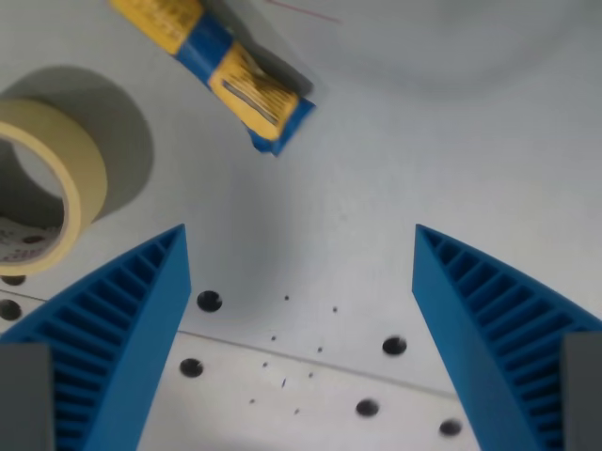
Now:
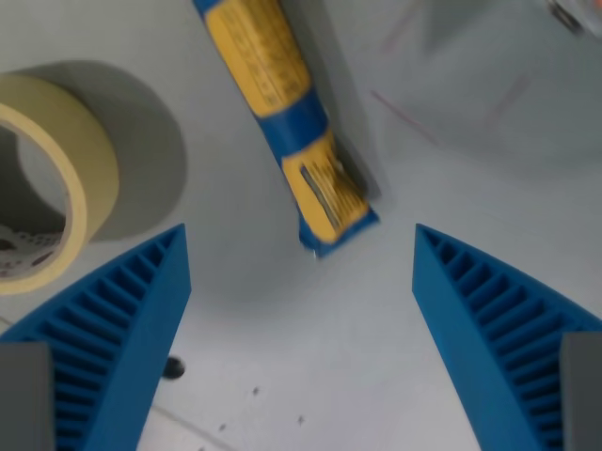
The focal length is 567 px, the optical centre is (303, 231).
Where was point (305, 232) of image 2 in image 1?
[255, 139]
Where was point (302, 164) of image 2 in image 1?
[222, 79]
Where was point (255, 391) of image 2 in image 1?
[286, 299]
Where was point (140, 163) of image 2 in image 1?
[113, 137]
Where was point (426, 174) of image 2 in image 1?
[342, 52]
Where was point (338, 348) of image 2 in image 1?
[338, 236]
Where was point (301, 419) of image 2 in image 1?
[335, 311]
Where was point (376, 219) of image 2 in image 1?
[313, 107]
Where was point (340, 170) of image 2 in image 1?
[261, 74]
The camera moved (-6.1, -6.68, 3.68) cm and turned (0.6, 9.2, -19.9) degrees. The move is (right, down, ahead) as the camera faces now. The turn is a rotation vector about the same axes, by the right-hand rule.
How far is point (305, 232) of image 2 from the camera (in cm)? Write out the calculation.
Match in image 1: (255, 139)
Lens distortion: small
Without the rotation = (255, 139) rotated by (-0.6, -9.2, 19.9) degrees = (198, 116)
Disparity in y = 116 - 232 = -116 px
Pixels from centre = 116 - 231 = -115 px
Depth = (focal length · move down - pixels from centre · move ahead) / disparity = (567 · (-6.68) - (-115) · 3.68) / (-116) = (-3787.56 - (-423.2)) / (-116) = -3364.36 / (-116) = 29.0 cm
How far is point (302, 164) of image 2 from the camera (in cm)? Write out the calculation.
Match in image 1: (222, 79)
Lens distortion: small
Without the rotation = (222, 79) rotated by (-0.6, -9.2, 19.9) degrees = (187, 46)
Disparity in y = 46 - 164 = -118 px
Pixels from centre = 46 - 231 = -185 px
Depth = (focal length · move down - pixels from centre · move ahead) / disparity = (567 · (-6.68) - (-185) · 3.68) / (-118) = (-3787.56 - (-680.8)) / (-118) = -3106.76 / (-118) = 26.3 cm
